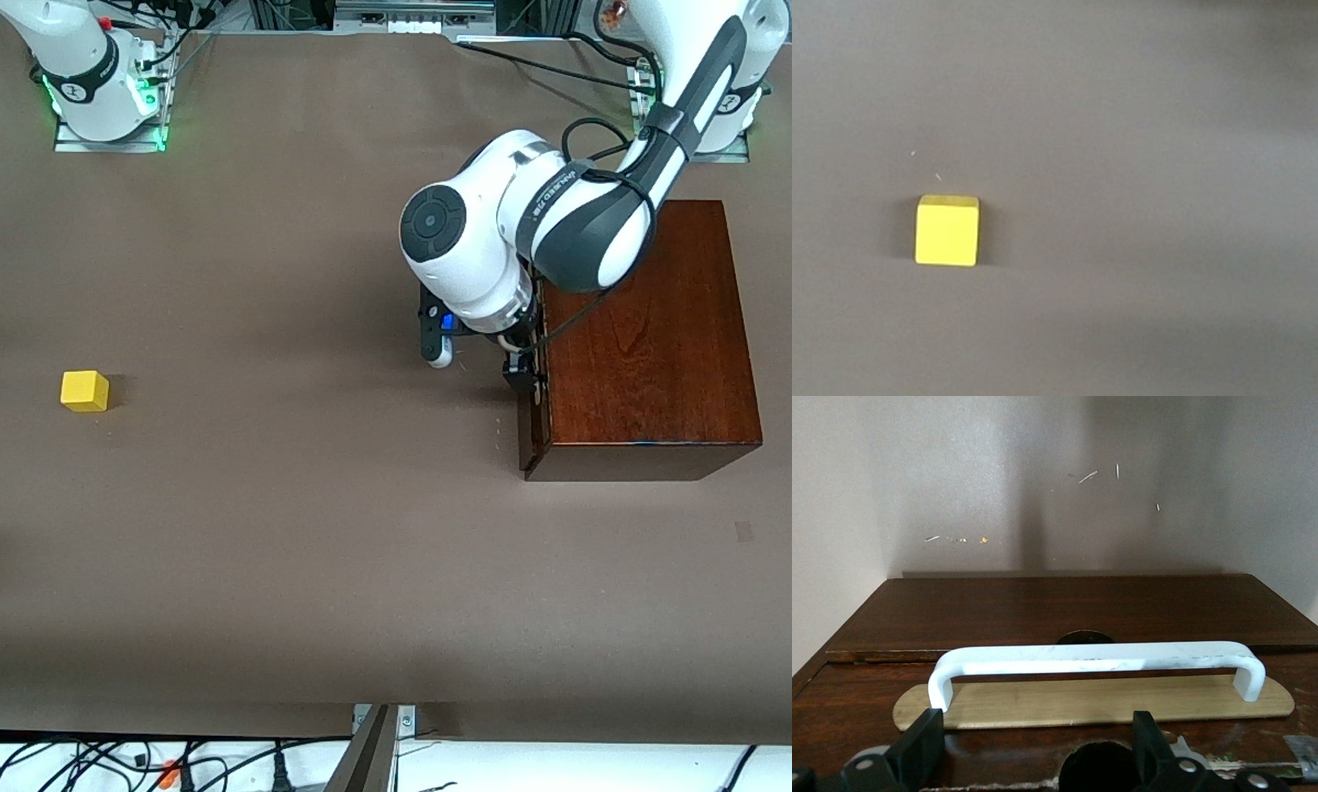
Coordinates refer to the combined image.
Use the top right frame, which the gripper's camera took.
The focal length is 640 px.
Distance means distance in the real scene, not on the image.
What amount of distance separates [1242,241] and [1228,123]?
0.11 metres

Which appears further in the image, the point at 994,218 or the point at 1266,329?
the point at 1266,329

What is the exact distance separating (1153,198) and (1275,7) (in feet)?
0.61

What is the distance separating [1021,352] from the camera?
0.59 metres

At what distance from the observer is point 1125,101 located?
0.56 m

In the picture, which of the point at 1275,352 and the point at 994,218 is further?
the point at 1275,352

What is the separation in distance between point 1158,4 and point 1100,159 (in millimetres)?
137

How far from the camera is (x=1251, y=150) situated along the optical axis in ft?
1.91

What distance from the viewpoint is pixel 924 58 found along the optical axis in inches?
21.08

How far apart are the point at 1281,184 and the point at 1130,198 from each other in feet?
0.43

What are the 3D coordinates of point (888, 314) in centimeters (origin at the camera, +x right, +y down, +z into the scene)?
(-15.2, 10.6, 57.1)

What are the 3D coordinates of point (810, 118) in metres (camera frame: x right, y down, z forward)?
(-0.211, -0.069, 0.532)

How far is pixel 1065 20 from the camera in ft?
1.78

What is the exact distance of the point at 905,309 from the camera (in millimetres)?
572

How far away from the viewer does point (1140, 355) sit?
0.60 m

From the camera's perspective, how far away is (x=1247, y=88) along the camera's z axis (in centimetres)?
57.2
